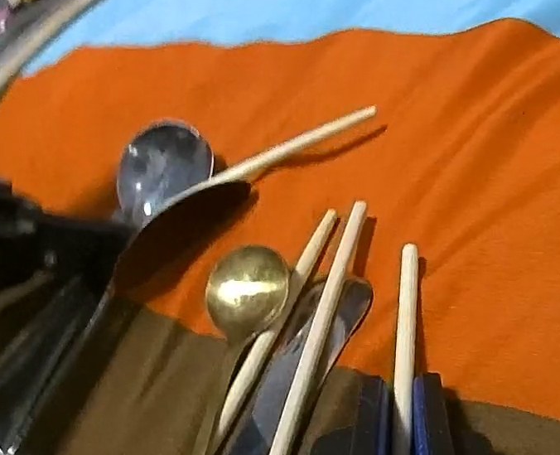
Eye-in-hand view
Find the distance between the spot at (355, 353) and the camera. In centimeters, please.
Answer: 13.2
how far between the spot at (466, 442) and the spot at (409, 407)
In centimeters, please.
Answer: 2.1
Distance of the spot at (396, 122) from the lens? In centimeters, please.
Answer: 18.3
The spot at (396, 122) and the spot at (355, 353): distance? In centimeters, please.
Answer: 9.2
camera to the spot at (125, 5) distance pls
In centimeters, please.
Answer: 39.4
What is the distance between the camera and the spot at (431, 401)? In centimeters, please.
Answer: 9.9
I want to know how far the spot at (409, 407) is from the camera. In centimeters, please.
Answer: 10.9
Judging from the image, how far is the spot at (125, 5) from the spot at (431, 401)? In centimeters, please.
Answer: 40.7
